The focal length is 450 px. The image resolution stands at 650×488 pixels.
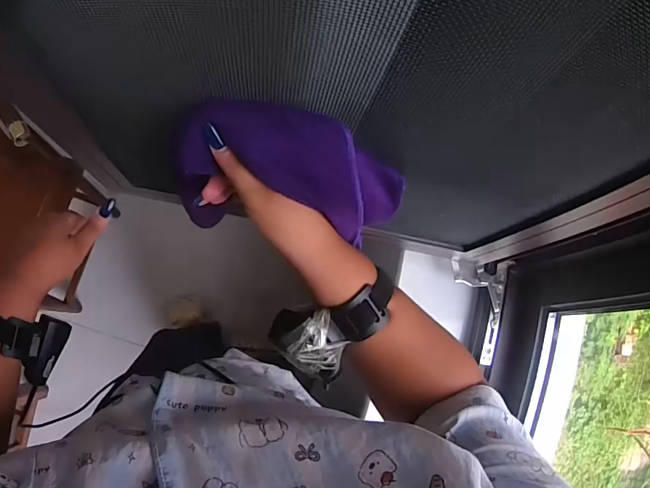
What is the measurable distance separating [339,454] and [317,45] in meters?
0.76

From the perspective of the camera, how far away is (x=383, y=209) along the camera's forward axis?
1.183 ft

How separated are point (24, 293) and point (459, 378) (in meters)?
0.39

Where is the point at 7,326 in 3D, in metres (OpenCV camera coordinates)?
(-0.259, 0.075, 0.300)

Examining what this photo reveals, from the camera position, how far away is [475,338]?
2.098 ft

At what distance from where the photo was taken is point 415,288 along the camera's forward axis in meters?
0.67

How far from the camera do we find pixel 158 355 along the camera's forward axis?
82.7cm

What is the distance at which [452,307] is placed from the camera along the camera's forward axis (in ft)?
2.21

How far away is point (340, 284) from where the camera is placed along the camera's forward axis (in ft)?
1.09

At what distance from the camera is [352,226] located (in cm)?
35.1

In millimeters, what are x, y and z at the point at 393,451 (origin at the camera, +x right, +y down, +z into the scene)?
(44, 110, 223)

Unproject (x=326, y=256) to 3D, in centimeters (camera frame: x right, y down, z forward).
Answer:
(0.1, 0.9, 33.0)

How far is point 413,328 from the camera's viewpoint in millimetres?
355

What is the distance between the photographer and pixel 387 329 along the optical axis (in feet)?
1.13
